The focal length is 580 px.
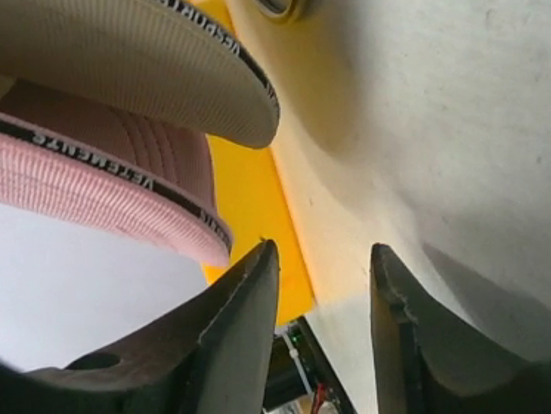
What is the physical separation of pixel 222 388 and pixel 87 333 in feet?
2.750

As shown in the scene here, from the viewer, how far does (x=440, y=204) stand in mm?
128

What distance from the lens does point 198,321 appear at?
3.74 inches

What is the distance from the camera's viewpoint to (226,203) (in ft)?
1.162

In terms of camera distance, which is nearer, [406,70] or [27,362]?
[406,70]

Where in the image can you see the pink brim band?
[37,178]

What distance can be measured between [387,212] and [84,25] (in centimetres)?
9.5

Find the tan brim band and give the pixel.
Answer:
[67,6]

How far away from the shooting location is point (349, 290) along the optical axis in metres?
0.278

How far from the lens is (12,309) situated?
2.701ft

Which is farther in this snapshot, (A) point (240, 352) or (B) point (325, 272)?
(B) point (325, 272)

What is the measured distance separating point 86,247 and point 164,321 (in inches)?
29.64

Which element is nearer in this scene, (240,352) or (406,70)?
(240,352)

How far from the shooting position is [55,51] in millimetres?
127

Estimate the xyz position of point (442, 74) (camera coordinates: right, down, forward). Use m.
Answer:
(0.031, -0.025, 0.105)

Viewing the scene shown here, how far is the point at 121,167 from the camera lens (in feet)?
0.405

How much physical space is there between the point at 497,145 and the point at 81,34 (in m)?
0.084

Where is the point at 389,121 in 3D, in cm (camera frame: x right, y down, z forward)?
(2.8, -2.1, 14.1)

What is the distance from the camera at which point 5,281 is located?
2.639 ft
